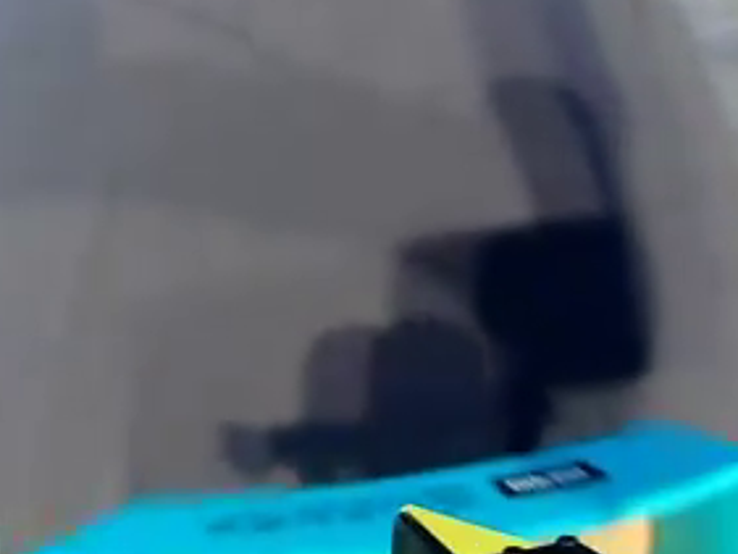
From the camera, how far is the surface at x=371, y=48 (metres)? 0.385
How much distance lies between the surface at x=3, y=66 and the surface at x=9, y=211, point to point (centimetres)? 15.1
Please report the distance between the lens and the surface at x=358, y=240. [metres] 0.362
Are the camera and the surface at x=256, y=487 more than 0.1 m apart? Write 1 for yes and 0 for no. 1
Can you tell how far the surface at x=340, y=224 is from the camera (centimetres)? 36.4
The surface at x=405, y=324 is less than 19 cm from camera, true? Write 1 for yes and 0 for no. 0
